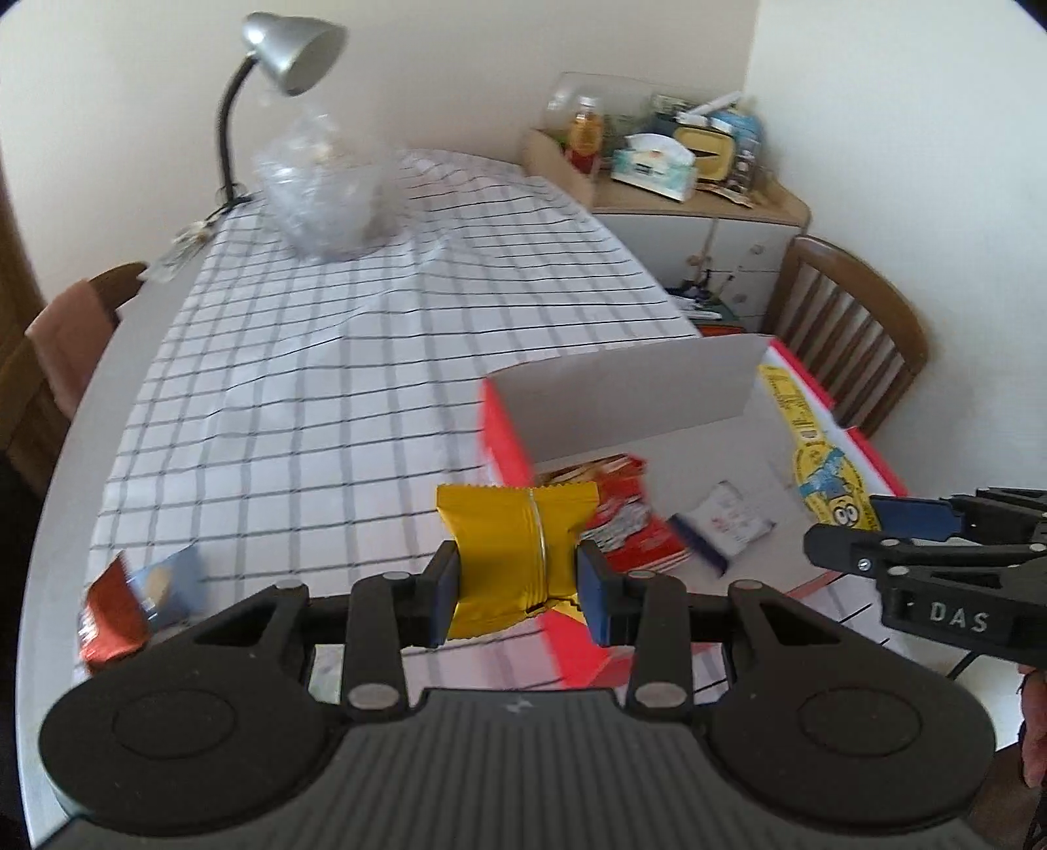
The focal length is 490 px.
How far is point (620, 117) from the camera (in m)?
0.940
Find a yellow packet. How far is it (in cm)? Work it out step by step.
Position in the image: (514, 535)
Opposite edges: (517, 488), (519, 621)
Size in the image = sqrt((519 - 517)^2 + (621 - 488)^2) = 133 px
Physical size ≈ 4.3 cm
Distance from the camera = focal length * physical size / size in the image = 490 * 4.3 / 133 = 15.8 cm
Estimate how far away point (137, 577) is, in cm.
30.4
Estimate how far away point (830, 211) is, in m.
0.898
